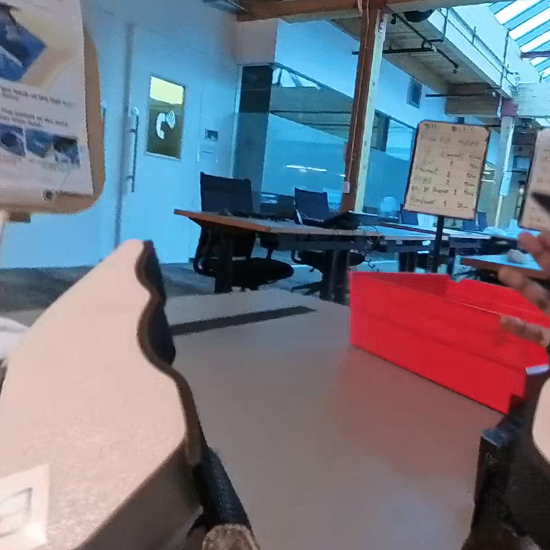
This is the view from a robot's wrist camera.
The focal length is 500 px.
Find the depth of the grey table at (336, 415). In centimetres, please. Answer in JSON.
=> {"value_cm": 46.1}
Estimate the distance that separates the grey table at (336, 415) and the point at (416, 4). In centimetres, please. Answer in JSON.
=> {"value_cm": 513.5}
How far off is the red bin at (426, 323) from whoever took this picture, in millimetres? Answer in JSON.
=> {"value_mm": 562}
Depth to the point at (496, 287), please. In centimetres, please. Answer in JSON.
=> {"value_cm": 70.5}
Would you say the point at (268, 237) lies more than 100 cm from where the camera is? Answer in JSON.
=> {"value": true}
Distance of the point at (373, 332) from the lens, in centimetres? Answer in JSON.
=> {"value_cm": 65.1}
